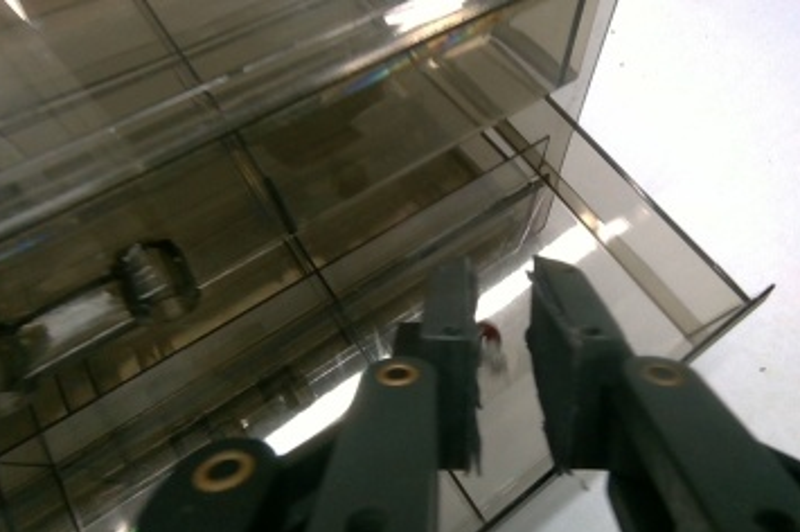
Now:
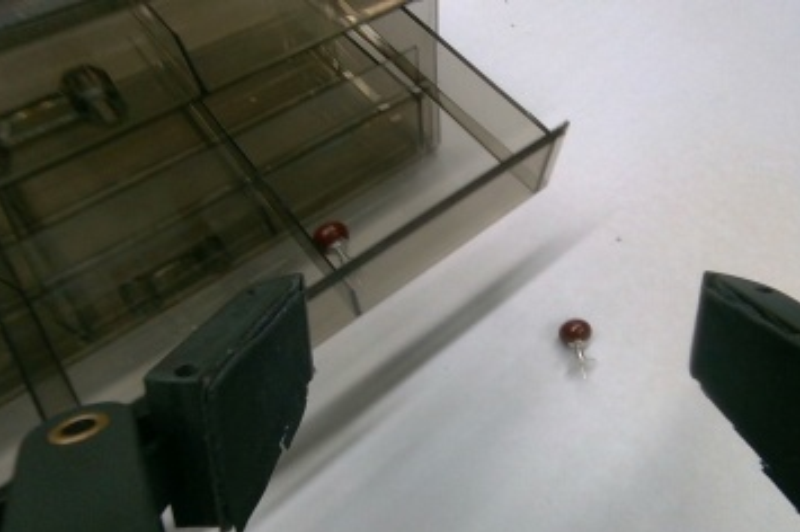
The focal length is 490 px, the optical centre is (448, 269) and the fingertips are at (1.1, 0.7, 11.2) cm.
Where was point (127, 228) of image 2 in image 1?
[188, 378]
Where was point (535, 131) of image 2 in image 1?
[730, 298]
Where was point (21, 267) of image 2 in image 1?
[59, 441]
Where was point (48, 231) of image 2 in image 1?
[106, 397]
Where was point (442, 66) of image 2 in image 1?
[574, 155]
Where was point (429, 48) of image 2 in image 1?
[562, 136]
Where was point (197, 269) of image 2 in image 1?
[257, 398]
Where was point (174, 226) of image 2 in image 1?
[242, 364]
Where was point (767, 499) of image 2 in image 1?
out of view
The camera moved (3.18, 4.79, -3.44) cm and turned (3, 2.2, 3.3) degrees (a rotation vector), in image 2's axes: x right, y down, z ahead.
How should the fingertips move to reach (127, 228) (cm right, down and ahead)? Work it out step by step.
Same point in image 1: (188, 378)
Lens distortion: small
Without the rotation = (188, 378) rotated by (-3, -2.2, -3.3) degrees = (167, 424)
Shift in y = 424 − 228 = 196 px
Pixels from centre = 424 − 269 = 155 px
Depth = (focal length × move down − pixels from centre × move ahead) ÷ shift = (490 × 4.79 − 155 × (-3.44)) ÷ 196 = (2347.1 − (-533.2)) ÷ 196 = 2880.3 ÷ 196 = 14.7 cm
Right of the camera = (x − centre x) × depth ÷ focal length = (127 − 448) × 14.7 ÷ 490 = -9.6 cm
Down from the camera = (y − centre y) × depth ÷ focal length = (228 − 269) × 14.7 ÷ 490 = -1.2 cm
From the fingertips = (right, down, depth) − fingertips = (-9.6, -1.2, 14.7) − (1.1, 0.7, 11.2) = (-10.7, -1.9, 3.5) cm
Is that point where the fingertips would close? no
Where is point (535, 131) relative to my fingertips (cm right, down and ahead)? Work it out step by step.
Same point in image 1: (730, 298)
Lens distortion: small
Without the rotation = (730, 298) rotated by (-3, -2.2, -3.3) degrees = (708, 307)
Shift in y = 307 − 131 = 176 px
Pixels from centre = 307 − 269 = 38 px
Depth = (focal length × move down − pixels from centre × move ahead) ÷ shift = (490 × 4.79 − 38 × (-3.44)) ÷ 176 = (2347.1 − (-130.72)) ÷ 176 = 2477.82 ÷ 176 = 14.1 cm
Right of the camera = (x − centre x) × depth ÷ focal length = (535 − 448) × 14.1 ÷ 490 = 2.5 cm
Down from the camera = (y − centre y) × depth ÷ focal length = (131 − 269) × 14.1 ÷ 490 = -4.0 cm
From the fingertips = (right, down, depth) − fingertips = (2.5, -4.0, 14.1) − (1.1, 0.7, 11.2) = (1.4, -4.7, 2.9) cm
Is that point where the fingertips would close? no
